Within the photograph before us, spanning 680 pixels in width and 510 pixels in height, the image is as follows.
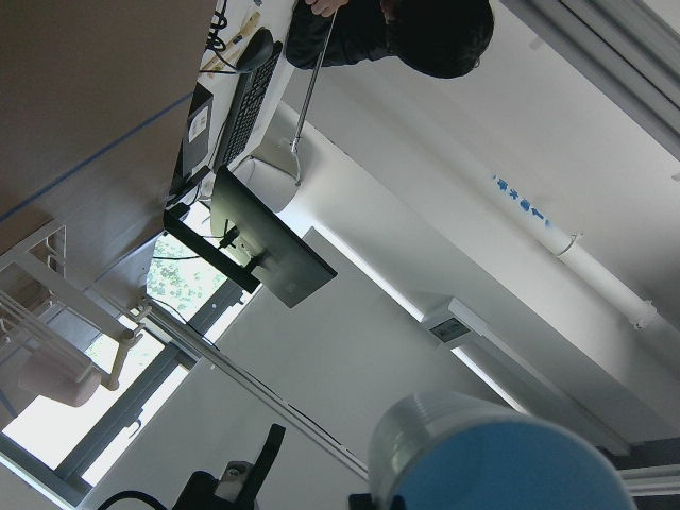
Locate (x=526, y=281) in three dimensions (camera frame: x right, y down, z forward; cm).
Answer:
(92.1, 11.5, 244.8)

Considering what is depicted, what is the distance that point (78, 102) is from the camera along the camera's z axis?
1.619 ft

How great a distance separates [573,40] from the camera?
404 millimetres

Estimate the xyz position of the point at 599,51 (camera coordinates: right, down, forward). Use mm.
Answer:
(210, -167, 399)

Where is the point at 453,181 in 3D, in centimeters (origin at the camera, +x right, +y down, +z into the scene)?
(57.1, -38.8, 250.4)

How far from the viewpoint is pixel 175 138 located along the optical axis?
77.0 centimetres

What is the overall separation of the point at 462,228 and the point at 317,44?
4.741 ft

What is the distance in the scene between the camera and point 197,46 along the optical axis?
622mm

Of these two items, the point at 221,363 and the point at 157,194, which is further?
the point at 221,363

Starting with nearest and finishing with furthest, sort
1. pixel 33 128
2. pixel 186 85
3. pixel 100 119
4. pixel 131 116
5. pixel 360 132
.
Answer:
pixel 33 128
pixel 100 119
pixel 131 116
pixel 186 85
pixel 360 132

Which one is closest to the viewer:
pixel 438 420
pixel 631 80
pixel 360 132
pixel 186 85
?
pixel 438 420

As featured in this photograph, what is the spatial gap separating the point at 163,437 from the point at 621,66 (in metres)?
2.365

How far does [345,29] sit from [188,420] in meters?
1.869

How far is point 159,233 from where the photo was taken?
1038 millimetres

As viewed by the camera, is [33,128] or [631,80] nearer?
[631,80]

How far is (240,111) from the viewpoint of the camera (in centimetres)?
124.2

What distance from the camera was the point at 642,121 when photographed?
0.419 m

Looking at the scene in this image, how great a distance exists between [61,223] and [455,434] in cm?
59.3

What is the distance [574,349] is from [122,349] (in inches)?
92.21

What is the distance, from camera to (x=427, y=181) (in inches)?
96.52

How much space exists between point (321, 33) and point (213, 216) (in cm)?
50.7

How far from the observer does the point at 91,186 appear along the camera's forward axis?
2.108ft

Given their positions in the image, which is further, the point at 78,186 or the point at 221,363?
the point at 221,363
